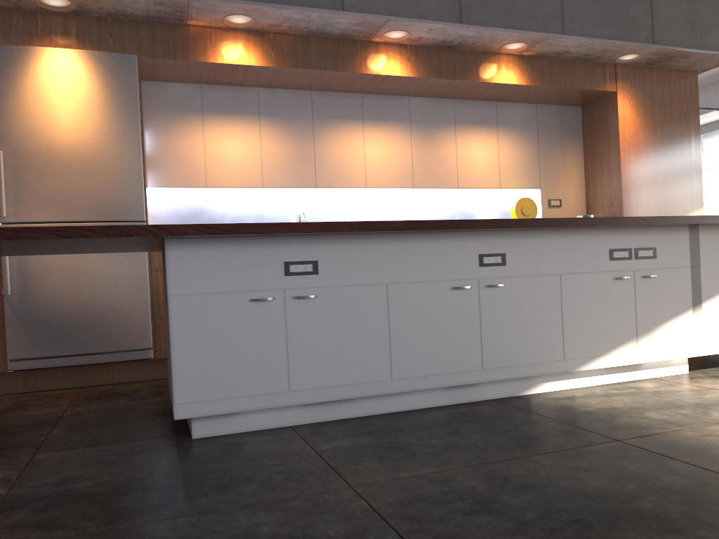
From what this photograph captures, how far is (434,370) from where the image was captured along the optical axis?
319cm

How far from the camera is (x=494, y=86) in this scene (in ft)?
19.3

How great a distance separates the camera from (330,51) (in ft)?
17.1

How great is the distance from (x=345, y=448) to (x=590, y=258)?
72.8 inches

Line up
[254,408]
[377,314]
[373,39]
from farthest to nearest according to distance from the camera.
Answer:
[373,39], [377,314], [254,408]

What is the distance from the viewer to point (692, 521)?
1.66 metres

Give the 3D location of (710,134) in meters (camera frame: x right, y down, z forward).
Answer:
(7.76, -3.56, 14.86)

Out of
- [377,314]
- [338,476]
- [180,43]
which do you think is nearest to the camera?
[338,476]

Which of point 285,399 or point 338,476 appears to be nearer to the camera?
point 338,476

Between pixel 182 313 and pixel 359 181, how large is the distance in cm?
335

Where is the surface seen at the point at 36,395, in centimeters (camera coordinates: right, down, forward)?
(-240, 77, 427)

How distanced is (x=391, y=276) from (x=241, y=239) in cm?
75

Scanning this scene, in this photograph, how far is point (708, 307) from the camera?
385 centimetres

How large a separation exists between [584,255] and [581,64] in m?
3.34

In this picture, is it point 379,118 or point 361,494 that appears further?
point 379,118

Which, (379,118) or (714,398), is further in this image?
(379,118)

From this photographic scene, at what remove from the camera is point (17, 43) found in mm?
4392

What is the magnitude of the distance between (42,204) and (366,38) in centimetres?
286

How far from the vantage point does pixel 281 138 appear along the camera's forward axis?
5.60 meters

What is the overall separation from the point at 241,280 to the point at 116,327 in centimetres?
217

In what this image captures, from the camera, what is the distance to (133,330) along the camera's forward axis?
459 cm

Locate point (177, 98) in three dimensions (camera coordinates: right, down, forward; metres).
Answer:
(-1.78, -1.57, 5.29)

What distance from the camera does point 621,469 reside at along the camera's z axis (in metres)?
2.11
